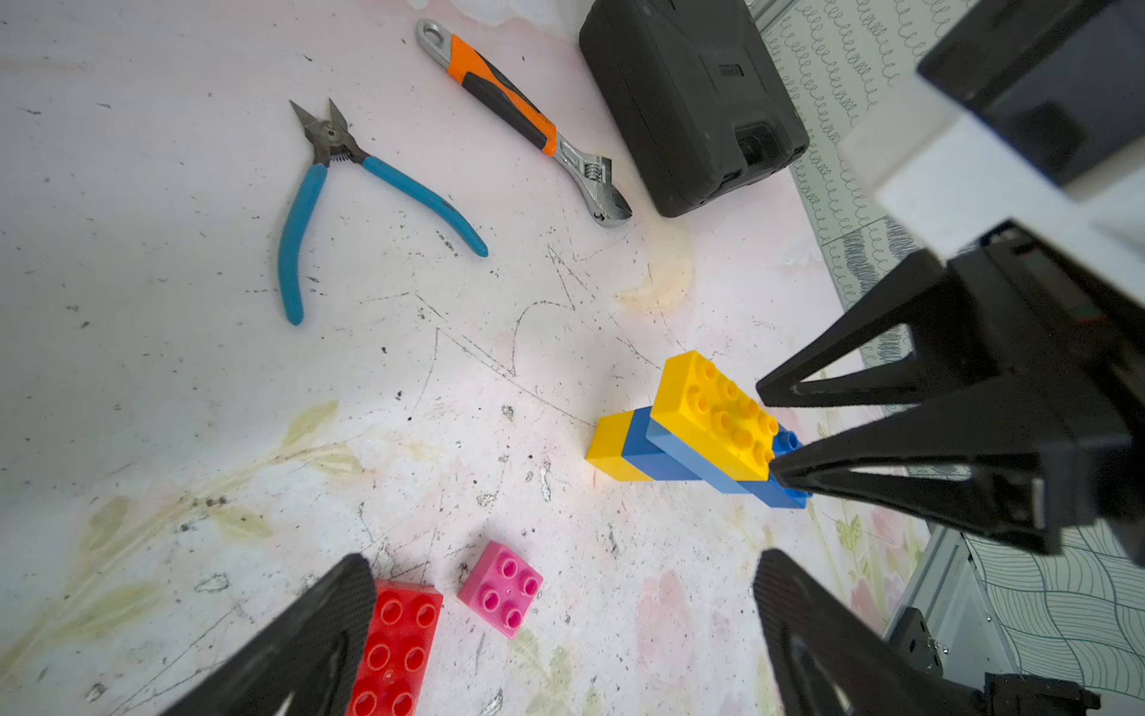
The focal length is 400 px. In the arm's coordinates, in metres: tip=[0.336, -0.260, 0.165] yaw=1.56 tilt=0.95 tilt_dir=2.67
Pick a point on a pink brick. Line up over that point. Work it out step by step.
Pink brick: pixel (503, 585)
Where the gripper would land: (421, 536)
Error right in the image ≈ 0.040 m
Error up in the image ≈ -0.024 m
Image right, in the arm's axes = (cos(yaw), sin(yaw)) = (cos(1.56), sin(1.56)) = (0.011, 1.000)
Image up, in the arm's axes = (-sin(yaw), cos(yaw)) = (-1.000, 0.011)
Move = error right × image right + error up × image up = 0.040 × (0.011, 1.000) + (-0.024) × (-1.000, 0.011) = (0.024, 0.040) m
New position = tip + move = (0.336, -0.260) + (0.024, 0.040) = (0.360, -0.220) m
Distance to move = √(0.024² + 0.040²) = 0.047 m
Already lined up (within 0.02 m)? 0.047 ≥ 0.02, so no
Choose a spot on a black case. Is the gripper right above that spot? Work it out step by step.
Black case: pixel (677, 58)
Where the gripper would land: (421, 536)
Error right in the image ≈ 0.157 m
Error up in the image ≈ 0.351 m
Image right, in the arm's axes = (cos(yaw), sin(yaw)) = (cos(1.56), sin(1.56)) = (0.011, 1.000)
Image up, in the arm's axes = (-sin(yaw), cos(yaw)) = (-1.000, 0.011)
Move = error right × image right + error up × image up = 0.157 × (0.011, 1.000) + 0.351 × (-1.000, 0.011) = (-0.349, 0.161) m
New position = tip + move = (0.336, -0.260) + (-0.349, 0.161) = (-0.013, -0.099) m
Distance to move = √((-0.349)² + 0.161²) = 0.384 m
Lined up (within 0.02 m)? 0.384 ≥ 0.02, so no
